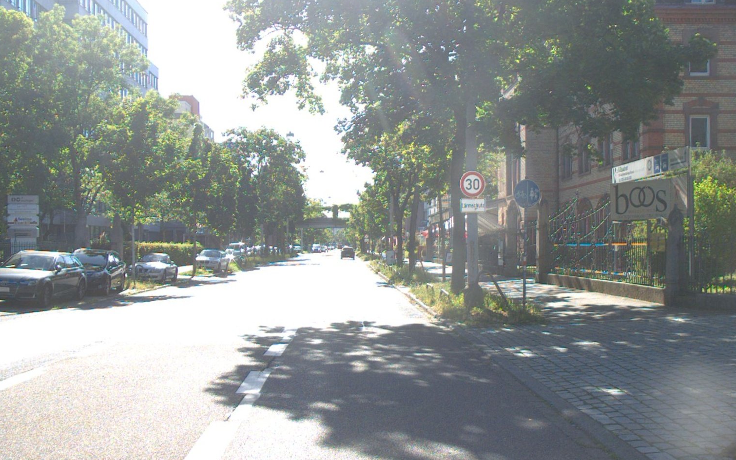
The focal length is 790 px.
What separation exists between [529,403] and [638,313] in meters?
8.48

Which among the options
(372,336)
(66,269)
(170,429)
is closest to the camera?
(170,429)

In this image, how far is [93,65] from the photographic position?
45.2m

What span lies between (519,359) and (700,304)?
22.1ft

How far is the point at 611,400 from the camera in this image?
7783 mm

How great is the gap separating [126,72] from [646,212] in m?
36.3

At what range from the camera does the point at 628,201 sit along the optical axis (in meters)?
21.9

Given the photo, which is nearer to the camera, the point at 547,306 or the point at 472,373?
the point at 472,373

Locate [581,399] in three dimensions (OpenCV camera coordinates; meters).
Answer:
(2.16, 1.63, 7.92)

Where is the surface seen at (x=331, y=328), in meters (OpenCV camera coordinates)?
(-0.71, 1.84, 15.39)

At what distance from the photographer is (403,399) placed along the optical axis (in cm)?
803

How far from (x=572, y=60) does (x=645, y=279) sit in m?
5.39

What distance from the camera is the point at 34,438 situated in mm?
6412

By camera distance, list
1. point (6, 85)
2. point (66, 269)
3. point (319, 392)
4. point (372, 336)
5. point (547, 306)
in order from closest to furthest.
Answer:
point (319, 392), point (372, 336), point (547, 306), point (66, 269), point (6, 85)

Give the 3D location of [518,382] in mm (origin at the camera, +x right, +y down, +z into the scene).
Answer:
(1756, 1693, 9140)

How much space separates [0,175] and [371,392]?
136ft

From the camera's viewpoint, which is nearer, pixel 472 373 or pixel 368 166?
pixel 472 373

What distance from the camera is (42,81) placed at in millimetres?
43484

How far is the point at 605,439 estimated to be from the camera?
20.9 feet

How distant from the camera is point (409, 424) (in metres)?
6.86

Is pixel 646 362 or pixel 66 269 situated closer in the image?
pixel 646 362

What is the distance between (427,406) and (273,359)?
3.76 m

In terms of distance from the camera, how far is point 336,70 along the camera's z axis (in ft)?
85.3
